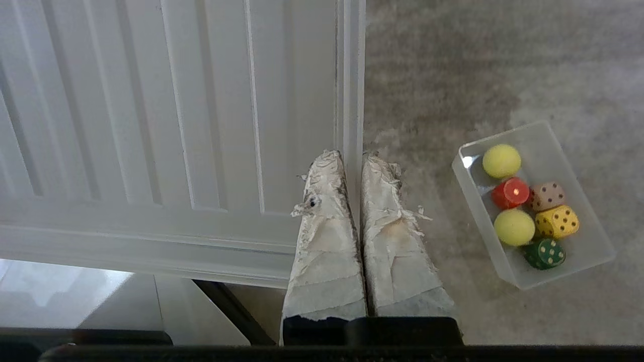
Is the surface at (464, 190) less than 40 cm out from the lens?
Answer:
No.
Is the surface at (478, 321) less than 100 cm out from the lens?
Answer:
Yes.
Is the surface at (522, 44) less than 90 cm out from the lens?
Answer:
Yes.
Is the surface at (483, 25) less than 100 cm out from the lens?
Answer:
Yes.
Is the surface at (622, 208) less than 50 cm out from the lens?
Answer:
No.
